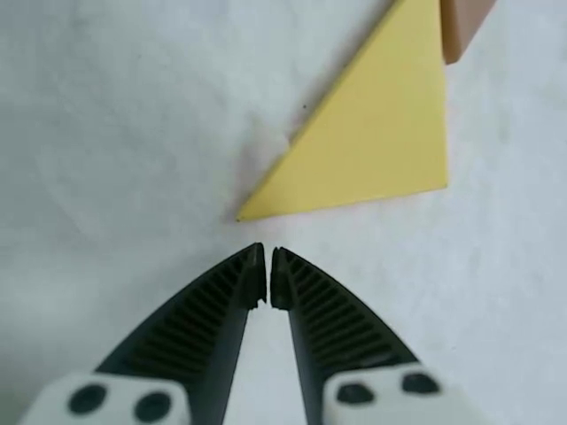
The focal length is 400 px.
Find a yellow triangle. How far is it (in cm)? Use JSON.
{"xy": [370, 143], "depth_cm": 14.0}
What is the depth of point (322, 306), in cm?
10.1
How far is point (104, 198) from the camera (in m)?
0.137
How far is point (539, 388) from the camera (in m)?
0.173
